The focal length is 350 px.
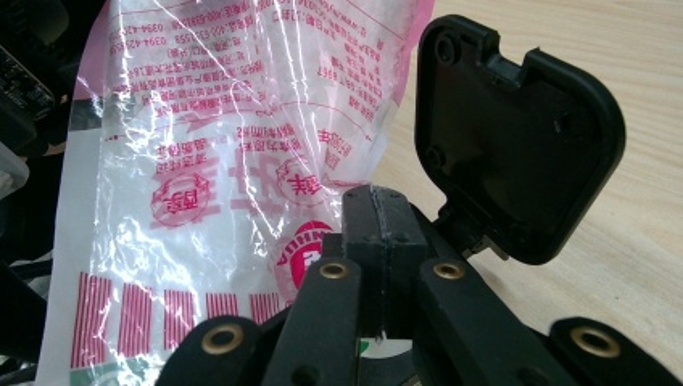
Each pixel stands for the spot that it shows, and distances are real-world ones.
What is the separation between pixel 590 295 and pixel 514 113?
5.87 inches

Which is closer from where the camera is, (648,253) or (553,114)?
(553,114)

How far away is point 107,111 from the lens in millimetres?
139

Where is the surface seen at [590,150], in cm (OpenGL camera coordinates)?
(6.0, 1.0, -8.3)

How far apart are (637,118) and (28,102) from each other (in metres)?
0.339

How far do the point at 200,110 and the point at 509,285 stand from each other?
7.58 inches

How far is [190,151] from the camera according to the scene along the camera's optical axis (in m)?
0.139

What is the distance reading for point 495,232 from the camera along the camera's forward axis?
133 mm

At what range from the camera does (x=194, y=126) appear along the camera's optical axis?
14.1 cm

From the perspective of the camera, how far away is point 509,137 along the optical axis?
0.106 meters

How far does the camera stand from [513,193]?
116 mm

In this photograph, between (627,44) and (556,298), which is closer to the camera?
(556,298)

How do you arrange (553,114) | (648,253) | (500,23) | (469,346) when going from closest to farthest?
(469,346), (553,114), (648,253), (500,23)

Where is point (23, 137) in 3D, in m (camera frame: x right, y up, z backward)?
(-0.125, 0.022, -0.137)

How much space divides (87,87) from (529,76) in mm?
157

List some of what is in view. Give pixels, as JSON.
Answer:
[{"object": "printed film", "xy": [208, 161]}]

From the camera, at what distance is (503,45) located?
315mm

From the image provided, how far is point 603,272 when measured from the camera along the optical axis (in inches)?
7.66
